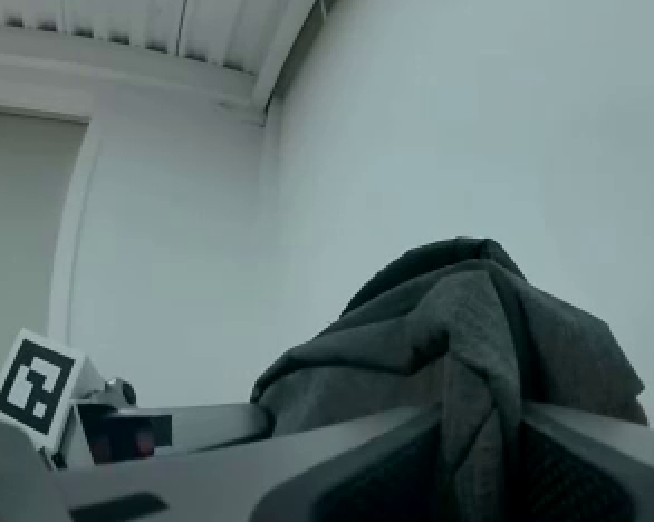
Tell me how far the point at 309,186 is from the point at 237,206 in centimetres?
73.9

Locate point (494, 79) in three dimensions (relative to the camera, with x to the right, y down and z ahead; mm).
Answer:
(272, -329, 495)

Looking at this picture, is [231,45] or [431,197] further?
[231,45]

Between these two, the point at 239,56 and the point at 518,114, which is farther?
the point at 239,56

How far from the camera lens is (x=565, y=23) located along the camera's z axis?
1.153ft

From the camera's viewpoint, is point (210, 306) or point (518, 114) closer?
point (518, 114)

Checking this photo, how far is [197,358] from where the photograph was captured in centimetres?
170.2

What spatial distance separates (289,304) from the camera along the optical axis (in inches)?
57.69

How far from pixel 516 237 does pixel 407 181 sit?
0.338 metres

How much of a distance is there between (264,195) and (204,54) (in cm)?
97.8

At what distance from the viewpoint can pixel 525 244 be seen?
42.5cm

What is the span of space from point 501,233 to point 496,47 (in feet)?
1.172

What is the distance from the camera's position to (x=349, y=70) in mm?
1153

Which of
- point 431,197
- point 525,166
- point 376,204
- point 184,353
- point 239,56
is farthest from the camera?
point 239,56

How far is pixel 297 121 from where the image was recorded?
5.542 ft

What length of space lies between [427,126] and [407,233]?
240mm

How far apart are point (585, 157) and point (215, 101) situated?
2217 millimetres

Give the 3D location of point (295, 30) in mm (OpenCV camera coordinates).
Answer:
(-243, -1145, 1588)

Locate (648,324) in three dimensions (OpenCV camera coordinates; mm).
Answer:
(336, 83, 252)

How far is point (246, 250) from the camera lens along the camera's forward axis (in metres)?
1.927

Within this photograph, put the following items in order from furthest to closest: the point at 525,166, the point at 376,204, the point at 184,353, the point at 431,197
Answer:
the point at 184,353
the point at 376,204
the point at 431,197
the point at 525,166

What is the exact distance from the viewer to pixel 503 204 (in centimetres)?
46.7

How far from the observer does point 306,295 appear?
1274 mm
